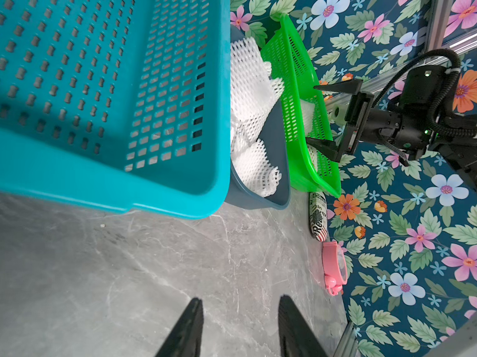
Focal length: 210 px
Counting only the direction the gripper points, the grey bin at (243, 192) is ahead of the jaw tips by 6 inches.
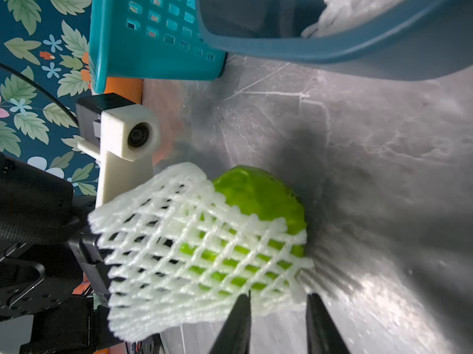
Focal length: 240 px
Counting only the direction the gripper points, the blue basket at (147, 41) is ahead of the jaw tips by 6 inches.
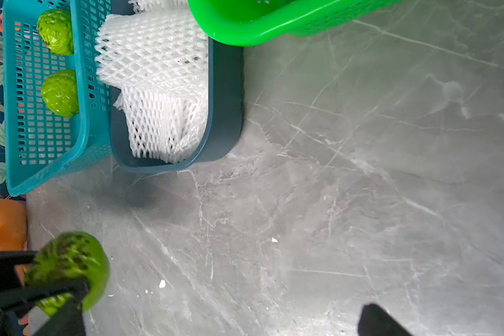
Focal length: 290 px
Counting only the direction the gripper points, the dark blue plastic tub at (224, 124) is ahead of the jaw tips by 8 inches.
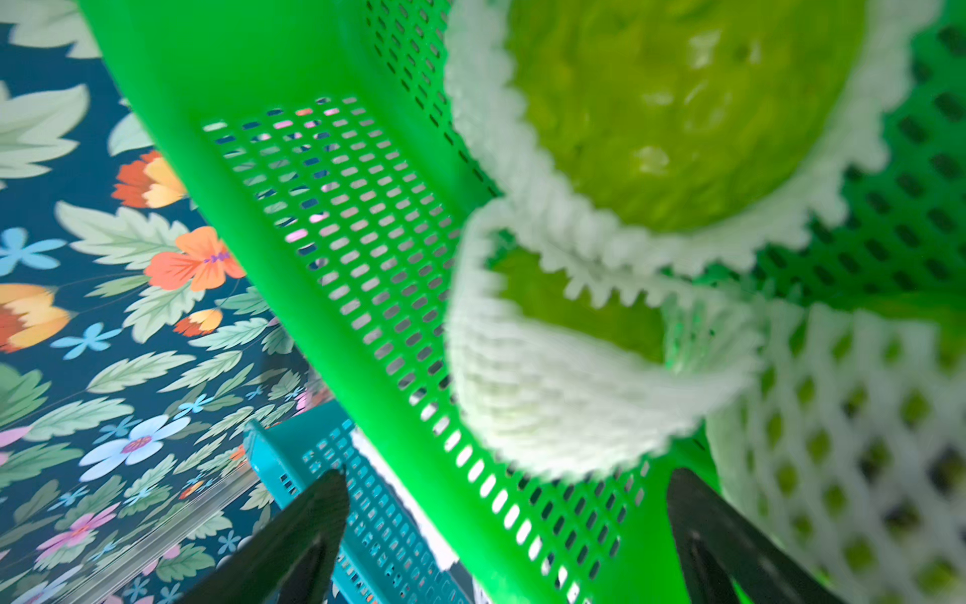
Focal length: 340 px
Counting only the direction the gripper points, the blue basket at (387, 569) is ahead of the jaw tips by 4 inches.
